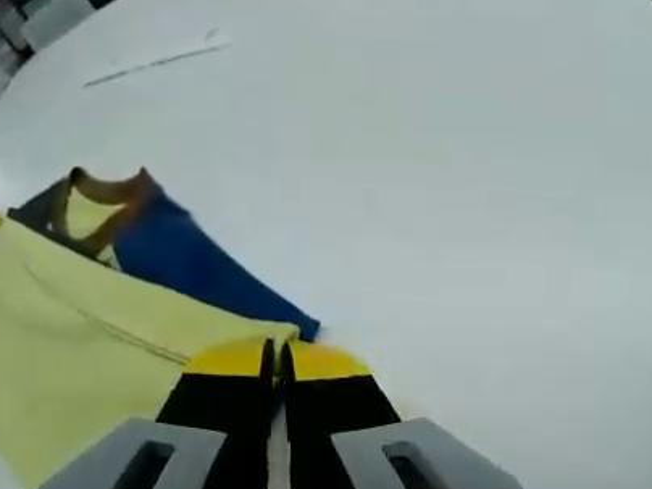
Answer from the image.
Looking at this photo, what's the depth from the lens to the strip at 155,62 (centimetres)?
31.3 centimetres
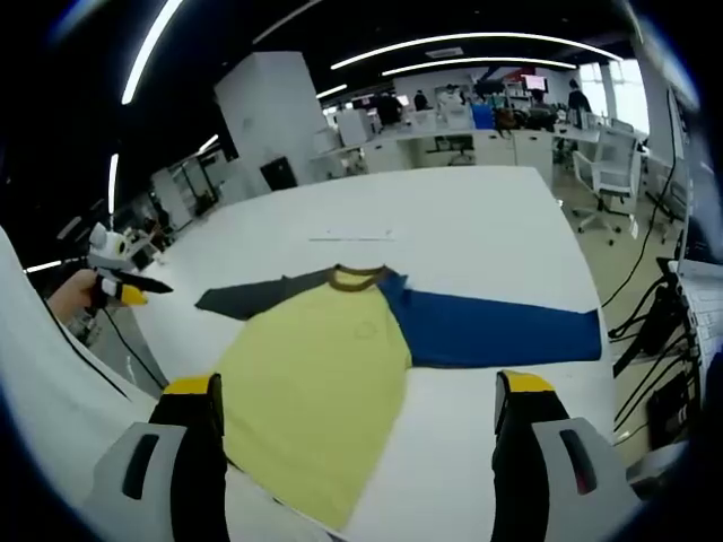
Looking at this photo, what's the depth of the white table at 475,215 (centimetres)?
56.4 centimetres
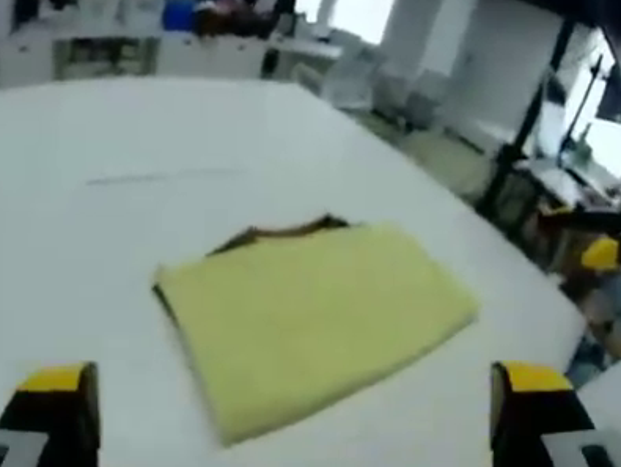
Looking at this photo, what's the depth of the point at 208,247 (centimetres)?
38.5 centimetres
